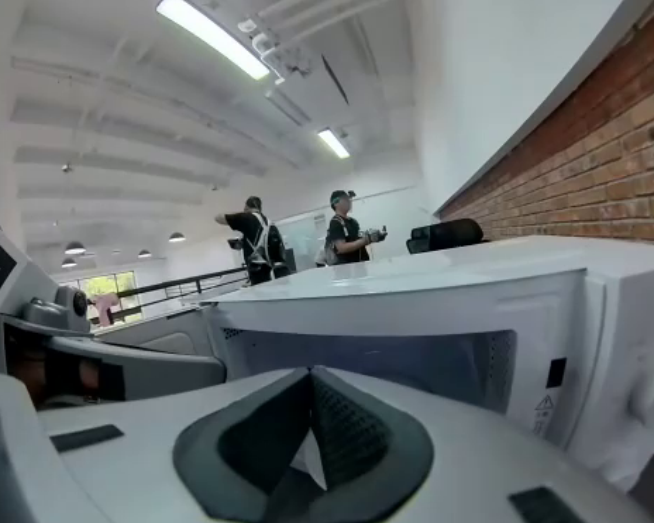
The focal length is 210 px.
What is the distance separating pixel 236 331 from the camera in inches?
9.77

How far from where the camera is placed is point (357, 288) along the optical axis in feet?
0.519

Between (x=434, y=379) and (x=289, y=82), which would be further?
(x=289, y=82)

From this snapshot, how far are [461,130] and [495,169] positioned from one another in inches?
16.92

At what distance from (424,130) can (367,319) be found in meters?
3.506

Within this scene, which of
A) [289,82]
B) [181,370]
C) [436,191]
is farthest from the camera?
[436,191]

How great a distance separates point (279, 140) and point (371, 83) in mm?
2131

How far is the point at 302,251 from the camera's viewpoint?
16.977ft

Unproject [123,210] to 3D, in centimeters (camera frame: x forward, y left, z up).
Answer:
(342.9, 442.7, 113.1)

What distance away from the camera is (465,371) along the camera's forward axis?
293mm

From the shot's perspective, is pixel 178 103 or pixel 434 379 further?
pixel 178 103

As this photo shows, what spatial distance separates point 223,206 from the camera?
4774 mm

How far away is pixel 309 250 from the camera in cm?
511.9

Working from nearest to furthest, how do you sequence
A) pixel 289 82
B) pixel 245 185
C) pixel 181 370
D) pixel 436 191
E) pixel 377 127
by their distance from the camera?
1. pixel 181 370
2. pixel 289 82
3. pixel 436 191
4. pixel 377 127
5. pixel 245 185

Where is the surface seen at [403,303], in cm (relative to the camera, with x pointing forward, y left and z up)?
(13.3, -5.0, -2.7)

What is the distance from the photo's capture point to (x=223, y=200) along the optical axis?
4784 millimetres

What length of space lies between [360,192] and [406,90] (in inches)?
91.01

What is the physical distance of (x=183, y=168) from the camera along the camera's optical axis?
3.679m

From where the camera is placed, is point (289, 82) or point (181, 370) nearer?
point (181, 370)

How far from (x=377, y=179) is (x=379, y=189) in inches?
8.98

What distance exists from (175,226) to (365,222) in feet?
15.364

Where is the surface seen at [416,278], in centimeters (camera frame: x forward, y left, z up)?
(15.0, -6.5, -1.2)

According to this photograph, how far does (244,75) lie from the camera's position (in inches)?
79.94
